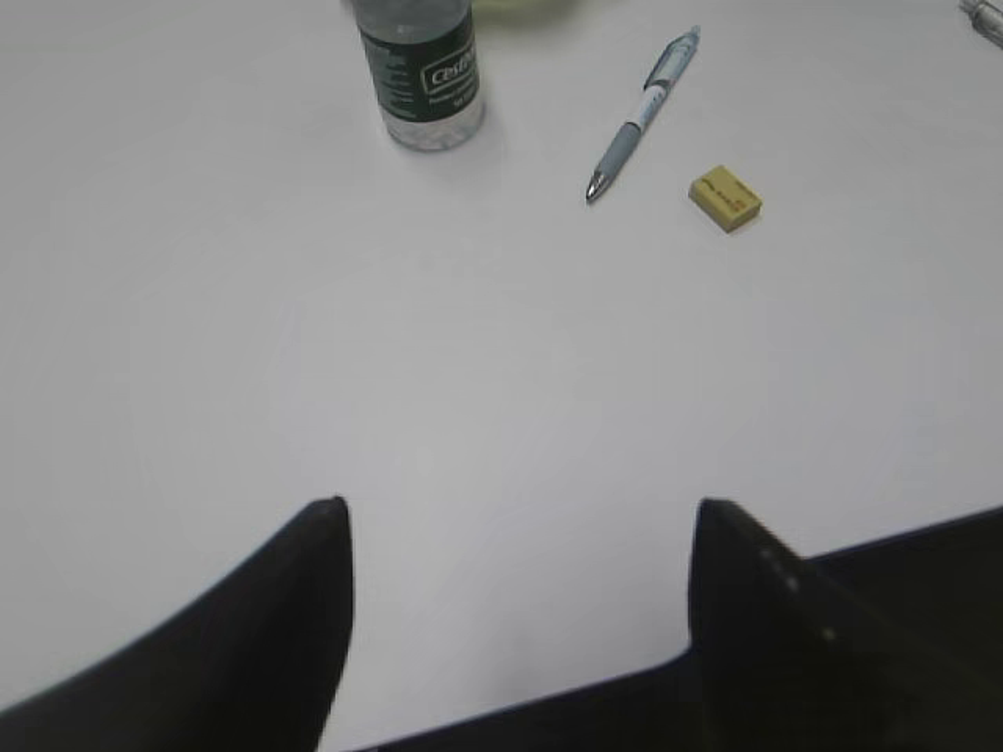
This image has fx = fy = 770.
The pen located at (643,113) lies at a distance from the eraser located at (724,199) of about 0.07m.
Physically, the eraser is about 0.03m in length.
